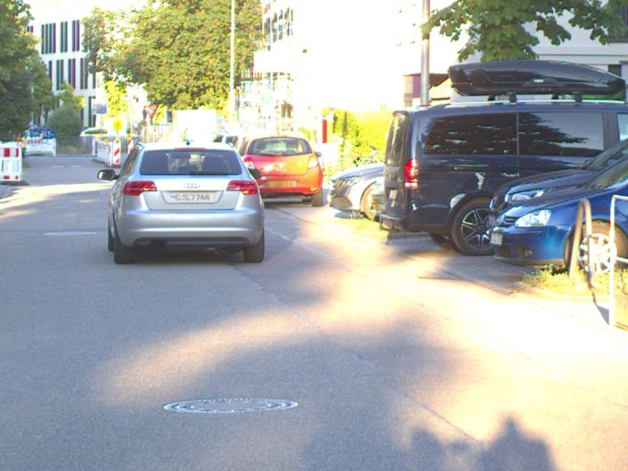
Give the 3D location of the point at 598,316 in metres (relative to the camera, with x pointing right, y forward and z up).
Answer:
(2.47, 20.81, -0.70)

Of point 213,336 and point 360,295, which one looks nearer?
point 213,336

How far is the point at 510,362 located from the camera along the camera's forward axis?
662 inches

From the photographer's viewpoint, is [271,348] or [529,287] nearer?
[271,348]

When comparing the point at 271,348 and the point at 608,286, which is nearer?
the point at 271,348

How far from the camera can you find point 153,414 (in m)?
13.5

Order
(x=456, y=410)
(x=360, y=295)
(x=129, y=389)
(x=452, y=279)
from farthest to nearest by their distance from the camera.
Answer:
(x=452, y=279) > (x=360, y=295) > (x=129, y=389) > (x=456, y=410)

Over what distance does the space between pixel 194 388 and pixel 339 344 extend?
3.08 metres

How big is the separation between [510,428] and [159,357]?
14.7 ft

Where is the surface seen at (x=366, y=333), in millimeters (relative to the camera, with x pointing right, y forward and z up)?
(412, 18752, -759)

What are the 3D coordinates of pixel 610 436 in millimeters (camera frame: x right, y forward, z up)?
(1557, 12607, -1051)

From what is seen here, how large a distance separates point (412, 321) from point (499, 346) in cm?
210

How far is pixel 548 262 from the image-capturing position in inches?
980

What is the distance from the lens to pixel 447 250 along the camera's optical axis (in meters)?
30.6

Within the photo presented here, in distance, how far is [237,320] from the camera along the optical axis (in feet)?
65.1

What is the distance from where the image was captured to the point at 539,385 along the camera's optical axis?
1524 centimetres

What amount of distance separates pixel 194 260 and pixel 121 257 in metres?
1.04

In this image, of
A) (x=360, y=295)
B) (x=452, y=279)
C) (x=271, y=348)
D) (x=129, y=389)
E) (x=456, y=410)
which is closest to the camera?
(x=456, y=410)

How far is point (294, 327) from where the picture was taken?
62.5 feet

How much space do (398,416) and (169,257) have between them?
48.8 feet

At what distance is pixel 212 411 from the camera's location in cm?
1363

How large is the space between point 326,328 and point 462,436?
6606 mm

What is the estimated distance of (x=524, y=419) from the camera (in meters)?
13.3
